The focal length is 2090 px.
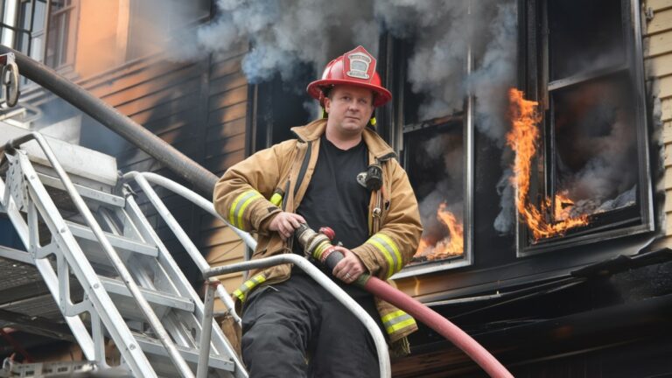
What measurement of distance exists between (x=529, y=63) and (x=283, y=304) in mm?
6490

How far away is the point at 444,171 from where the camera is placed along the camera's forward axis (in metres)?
16.2

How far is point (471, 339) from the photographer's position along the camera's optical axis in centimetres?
790

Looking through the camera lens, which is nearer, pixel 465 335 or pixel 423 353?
pixel 465 335

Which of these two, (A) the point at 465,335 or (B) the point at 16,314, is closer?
(A) the point at 465,335

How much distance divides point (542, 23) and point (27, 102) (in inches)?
450

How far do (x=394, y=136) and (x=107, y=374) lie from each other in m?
7.30

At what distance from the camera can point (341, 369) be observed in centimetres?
893

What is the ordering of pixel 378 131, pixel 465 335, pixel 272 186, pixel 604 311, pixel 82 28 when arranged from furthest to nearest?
1. pixel 82 28
2. pixel 378 131
3. pixel 604 311
4. pixel 272 186
5. pixel 465 335

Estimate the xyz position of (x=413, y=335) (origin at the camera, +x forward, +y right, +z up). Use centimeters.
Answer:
(1486, 55, -104)

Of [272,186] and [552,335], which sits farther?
[552,335]

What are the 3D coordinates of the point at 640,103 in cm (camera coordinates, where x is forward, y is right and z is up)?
(1341, 195, 55)

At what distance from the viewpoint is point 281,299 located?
905 cm

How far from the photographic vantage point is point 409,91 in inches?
669

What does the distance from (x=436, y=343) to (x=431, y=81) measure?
2.81 metres

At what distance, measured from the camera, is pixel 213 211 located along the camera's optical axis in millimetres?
11477

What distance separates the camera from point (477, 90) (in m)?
15.7

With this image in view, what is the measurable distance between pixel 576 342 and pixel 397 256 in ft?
14.1

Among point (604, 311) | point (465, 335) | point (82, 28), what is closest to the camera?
point (465, 335)

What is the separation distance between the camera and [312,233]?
899 cm

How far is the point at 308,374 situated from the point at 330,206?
86 cm

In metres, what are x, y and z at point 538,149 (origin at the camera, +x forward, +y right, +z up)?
(14.59, 1.41, 0.28)

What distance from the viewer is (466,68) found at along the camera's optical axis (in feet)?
52.2
